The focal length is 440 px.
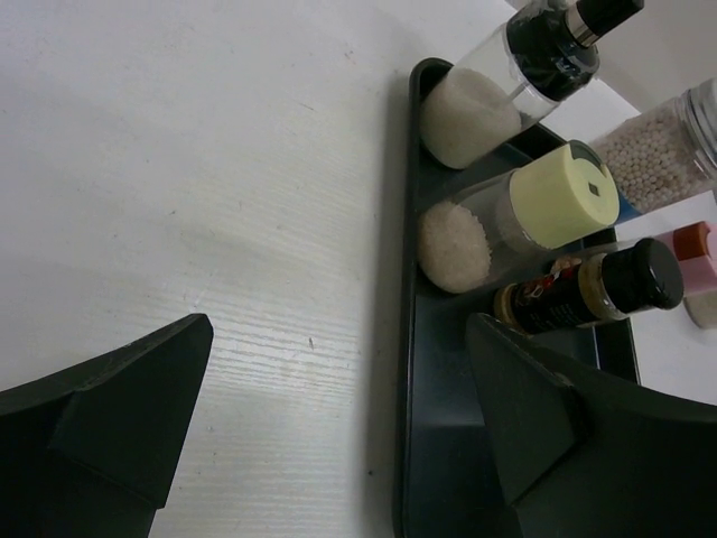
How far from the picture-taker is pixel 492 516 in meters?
0.257

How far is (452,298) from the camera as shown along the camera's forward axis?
29.2 cm

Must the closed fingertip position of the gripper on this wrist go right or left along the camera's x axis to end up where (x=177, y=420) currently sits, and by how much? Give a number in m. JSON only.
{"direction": "left", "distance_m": 0.045}

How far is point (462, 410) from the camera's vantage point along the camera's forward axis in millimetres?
268

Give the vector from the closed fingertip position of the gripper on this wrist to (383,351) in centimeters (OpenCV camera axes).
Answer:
(2.4, 2.7, 10.2)

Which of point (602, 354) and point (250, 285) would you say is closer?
point (250, 285)

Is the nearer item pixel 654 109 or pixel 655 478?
pixel 655 478

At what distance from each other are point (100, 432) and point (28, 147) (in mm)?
155

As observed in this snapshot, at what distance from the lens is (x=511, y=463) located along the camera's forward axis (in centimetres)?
10.9

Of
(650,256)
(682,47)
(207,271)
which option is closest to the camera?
(207,271)

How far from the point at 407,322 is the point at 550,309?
10.4 centimetres

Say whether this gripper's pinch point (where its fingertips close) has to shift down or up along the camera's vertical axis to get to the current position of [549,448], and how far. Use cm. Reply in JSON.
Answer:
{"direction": "down", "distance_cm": 1.8}

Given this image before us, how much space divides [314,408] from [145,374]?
0.124m

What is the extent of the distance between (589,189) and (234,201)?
0.584 feet

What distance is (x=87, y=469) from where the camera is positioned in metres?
0.084

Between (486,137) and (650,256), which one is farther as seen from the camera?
(486,137)

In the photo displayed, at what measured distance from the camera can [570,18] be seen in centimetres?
24.2

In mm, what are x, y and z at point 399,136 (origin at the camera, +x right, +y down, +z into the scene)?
(35, -100, 313)

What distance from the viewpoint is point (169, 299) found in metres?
0.196

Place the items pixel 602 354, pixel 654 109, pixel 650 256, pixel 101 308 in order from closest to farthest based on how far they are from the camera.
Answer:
pixel 101 308, pixel 650 256, pixel 654 109, pixel 602 354

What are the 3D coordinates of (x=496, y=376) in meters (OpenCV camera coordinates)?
(0.040, 0.027, 0.118)

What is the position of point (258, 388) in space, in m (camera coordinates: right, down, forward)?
(-0.043, 0.053, 0.206)

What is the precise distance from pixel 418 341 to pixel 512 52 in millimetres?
179

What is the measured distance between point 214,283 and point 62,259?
63 millimetres

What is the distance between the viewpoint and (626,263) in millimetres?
238

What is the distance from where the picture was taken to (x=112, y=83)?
211 millimetres

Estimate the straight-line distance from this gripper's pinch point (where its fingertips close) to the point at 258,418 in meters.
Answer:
0.082
